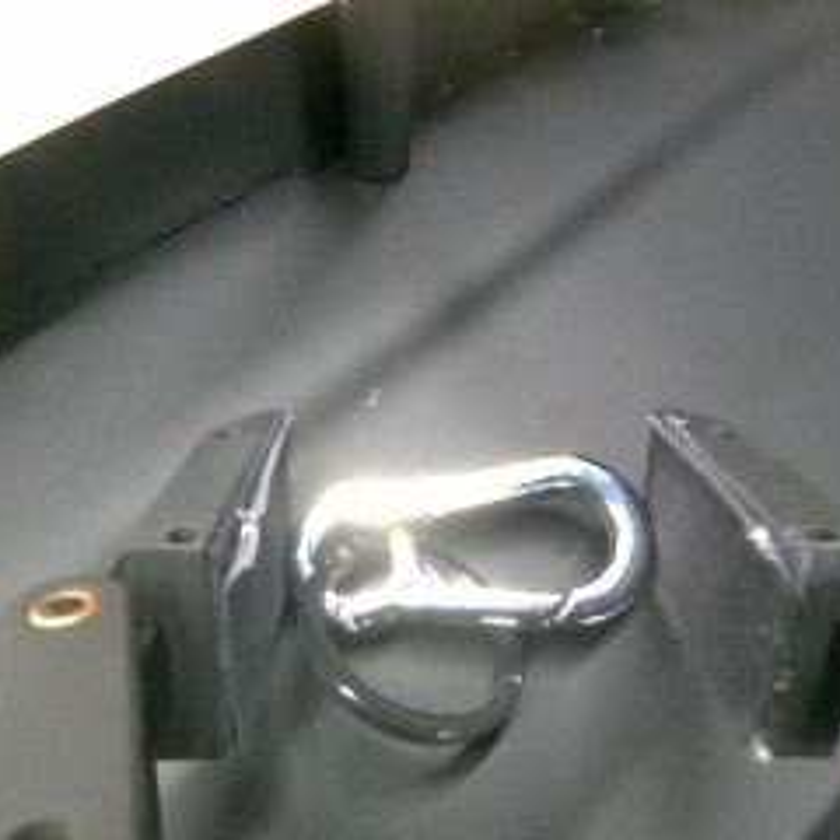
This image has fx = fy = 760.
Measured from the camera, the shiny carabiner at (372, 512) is 0.10 metres away.
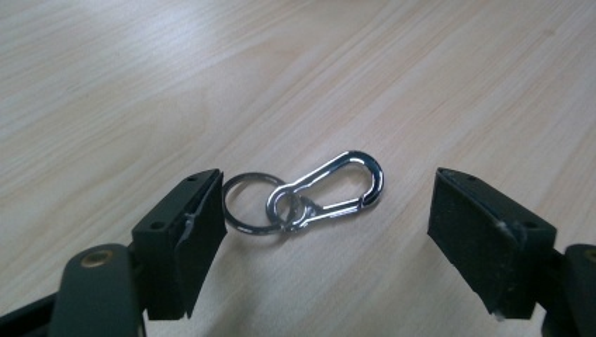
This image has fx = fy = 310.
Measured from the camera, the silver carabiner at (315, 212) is 0.12 metres away.
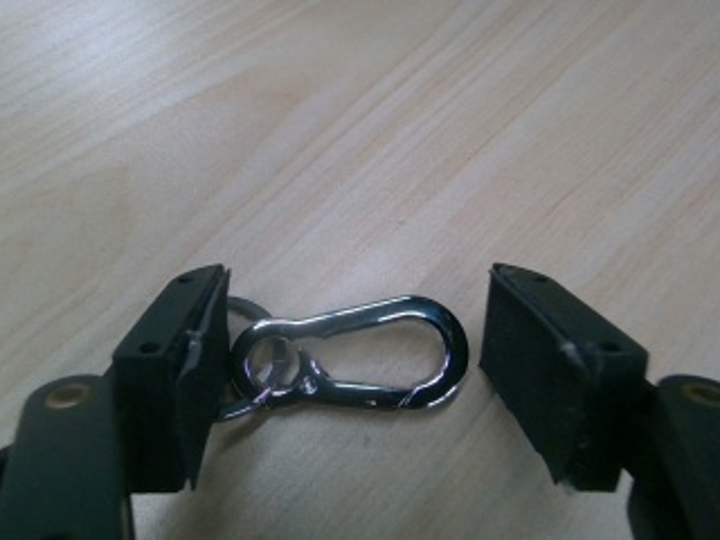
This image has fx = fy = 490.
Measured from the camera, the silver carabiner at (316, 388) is 0.10 metres away.
